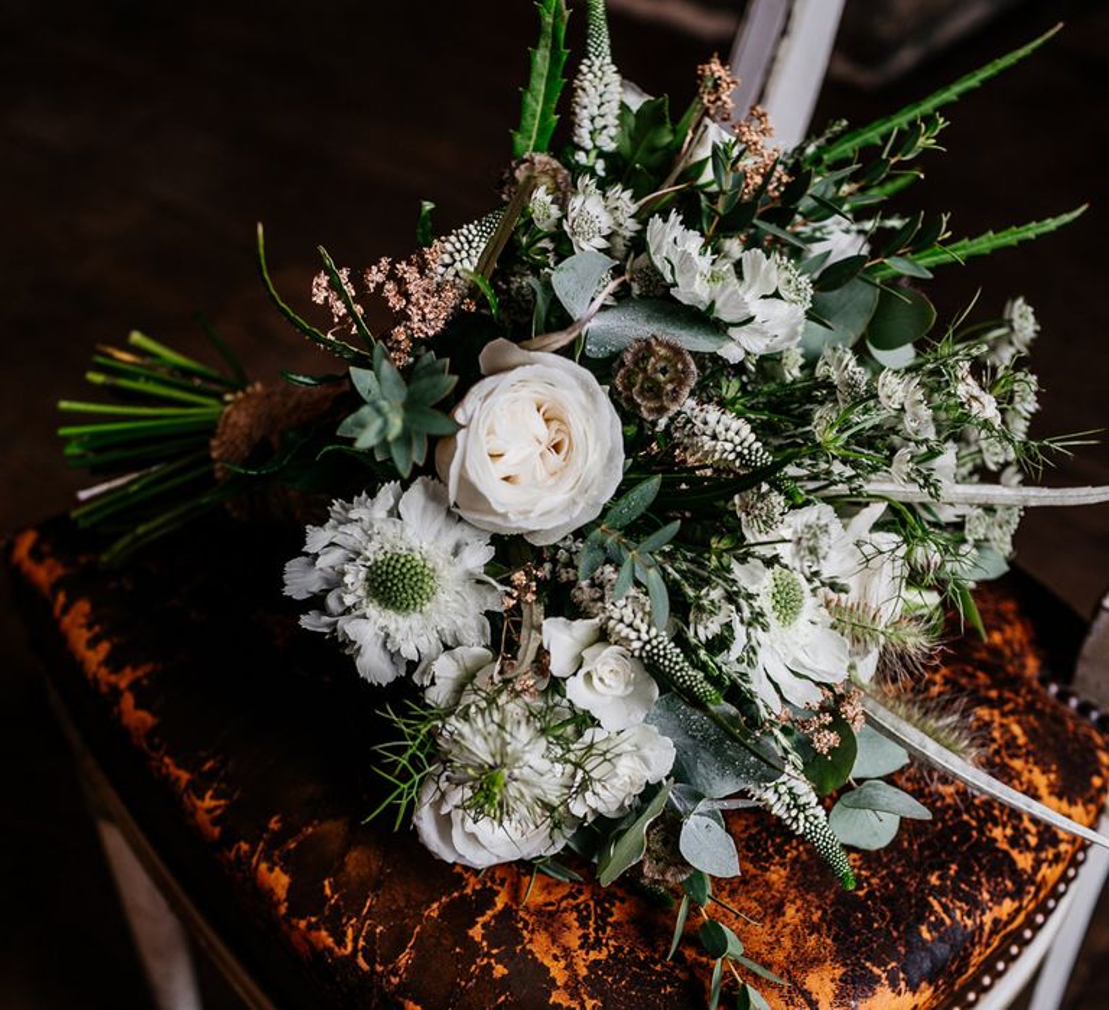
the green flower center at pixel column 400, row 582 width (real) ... 1.0 in
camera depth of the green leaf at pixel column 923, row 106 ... 26.6 in
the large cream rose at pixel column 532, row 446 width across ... 2.5 in
